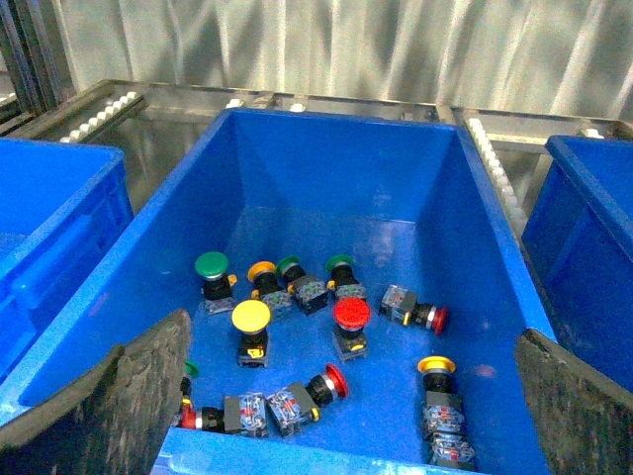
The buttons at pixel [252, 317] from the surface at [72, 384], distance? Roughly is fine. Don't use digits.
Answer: three hundred fifty millimetres
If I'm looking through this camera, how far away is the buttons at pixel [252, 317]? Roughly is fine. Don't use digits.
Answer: four hundred fifteen millimetres
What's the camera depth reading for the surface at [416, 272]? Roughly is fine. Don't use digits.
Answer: five hundred eighty-one millimetres
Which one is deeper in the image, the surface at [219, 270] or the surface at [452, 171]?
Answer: the surface at [452, 171]
